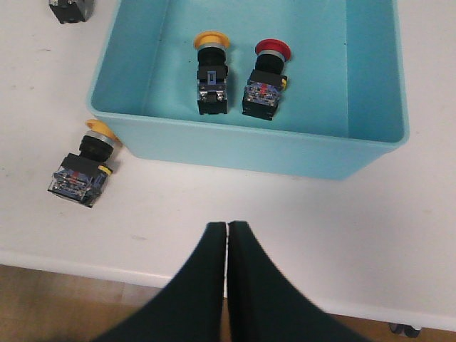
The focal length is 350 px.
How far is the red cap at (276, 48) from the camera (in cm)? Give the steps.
Real span ≈ 3.7 cm
Edges: (257, 44), (290, 52)
Span in the image = √((290 − 257)² + (52 − 44)²) = 34 px
Depth = focal length × real span / span in the image = 350 × 3.7 / 34 = 38.1 cm
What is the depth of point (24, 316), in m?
0.907
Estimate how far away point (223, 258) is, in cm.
9.1
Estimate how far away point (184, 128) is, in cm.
26.7
